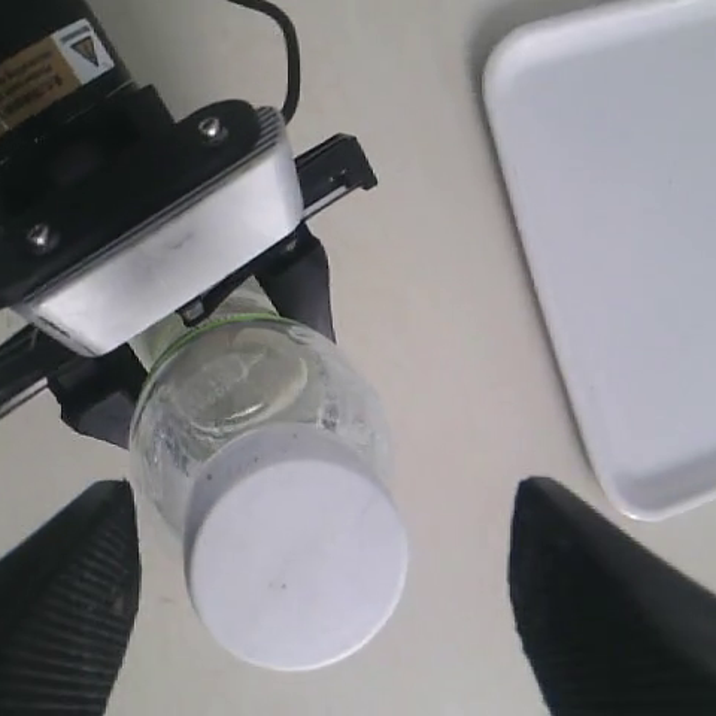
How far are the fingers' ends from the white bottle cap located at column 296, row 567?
Approximately 10 mm.
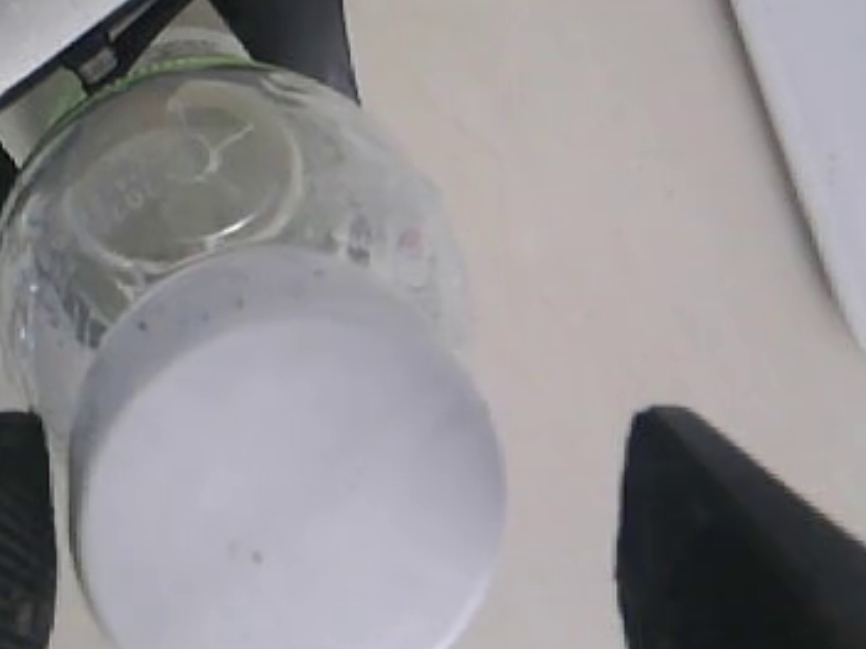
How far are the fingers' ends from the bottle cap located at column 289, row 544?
Approximately 16 mm.
